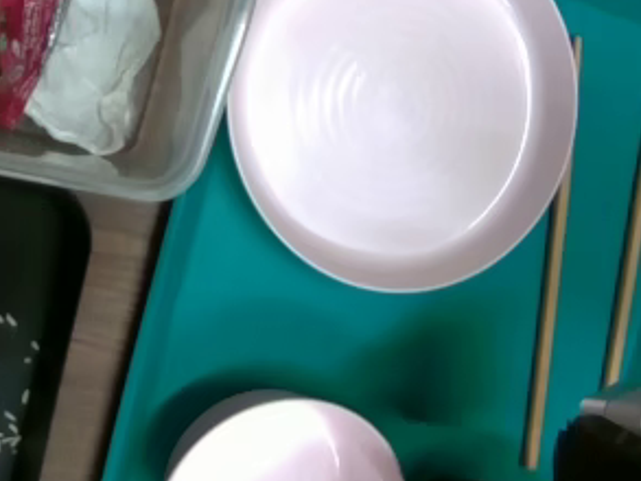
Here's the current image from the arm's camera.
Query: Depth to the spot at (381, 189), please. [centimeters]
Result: I'd estimate 37.1 cm.
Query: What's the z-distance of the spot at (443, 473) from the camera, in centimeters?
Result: The camera is 41.4 cm from the spot at (443, 473).
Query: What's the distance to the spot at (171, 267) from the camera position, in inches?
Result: Estimated at 13.3 in.
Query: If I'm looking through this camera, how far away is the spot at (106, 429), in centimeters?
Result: Somewhere near 34.2 cm.
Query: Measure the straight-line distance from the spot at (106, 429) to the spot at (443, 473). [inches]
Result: About 7.4 in, straight-line.
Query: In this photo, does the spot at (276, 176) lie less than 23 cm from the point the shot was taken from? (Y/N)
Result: N
